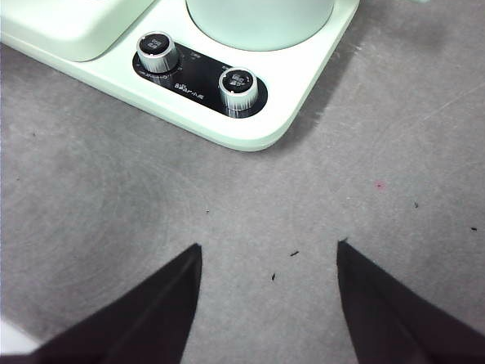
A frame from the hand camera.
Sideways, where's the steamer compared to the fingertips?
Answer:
left by 1 cm
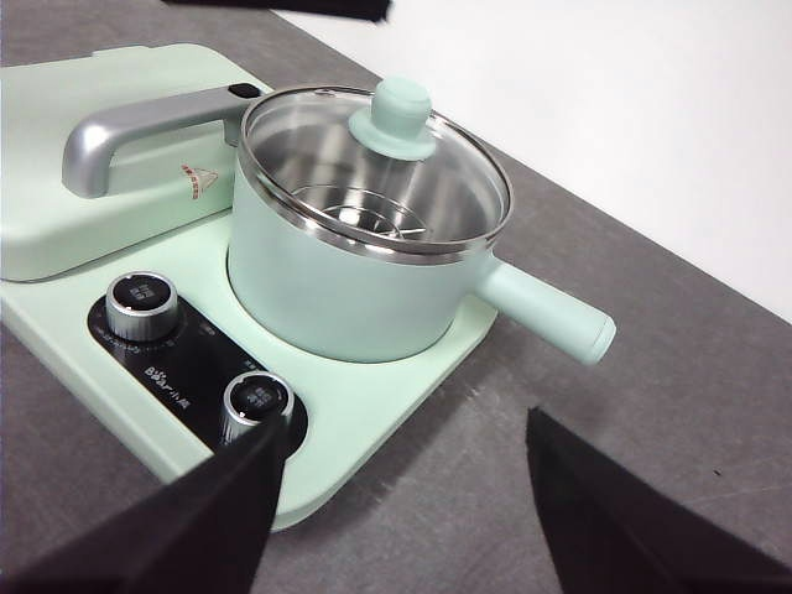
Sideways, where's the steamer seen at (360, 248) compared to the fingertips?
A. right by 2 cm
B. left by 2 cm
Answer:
B.
